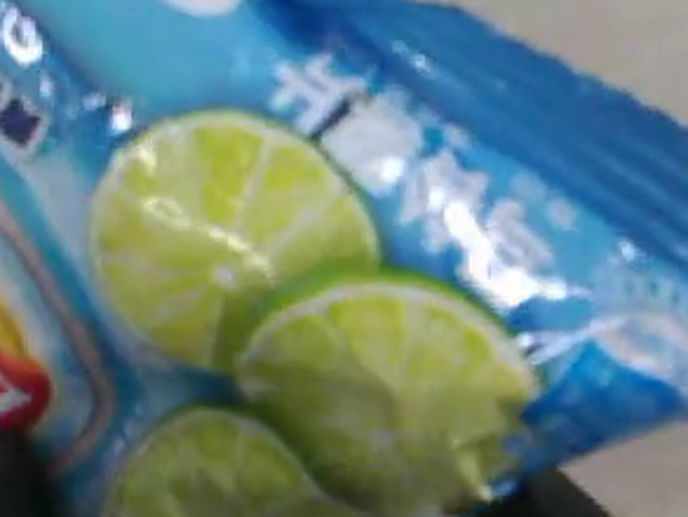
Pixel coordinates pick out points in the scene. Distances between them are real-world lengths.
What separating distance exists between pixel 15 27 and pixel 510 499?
0.197 ft

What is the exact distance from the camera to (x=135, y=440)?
10.2 centimetres

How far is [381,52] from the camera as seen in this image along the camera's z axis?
0.09 m

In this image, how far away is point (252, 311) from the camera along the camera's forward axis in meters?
0.09

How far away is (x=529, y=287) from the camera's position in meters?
0.09

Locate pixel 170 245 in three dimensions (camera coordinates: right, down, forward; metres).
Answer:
(-0.014, -0.001, 0.091)

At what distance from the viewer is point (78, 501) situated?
10.8cm

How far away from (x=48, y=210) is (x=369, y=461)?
0.110 feet

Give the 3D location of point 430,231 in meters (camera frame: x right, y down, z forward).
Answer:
(0.006, -0.002, 0.087)

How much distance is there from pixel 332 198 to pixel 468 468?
0.02 metres

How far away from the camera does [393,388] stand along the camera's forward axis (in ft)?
0.30

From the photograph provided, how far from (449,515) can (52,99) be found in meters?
0.05

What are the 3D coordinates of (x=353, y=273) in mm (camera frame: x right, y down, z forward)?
(1, 1, 89)

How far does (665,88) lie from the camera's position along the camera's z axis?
0.436 feet

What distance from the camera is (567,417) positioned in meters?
0.09

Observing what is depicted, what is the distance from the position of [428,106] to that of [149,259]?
0.083 ft

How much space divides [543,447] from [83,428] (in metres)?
0.04

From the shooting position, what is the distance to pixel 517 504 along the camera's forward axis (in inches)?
4.17
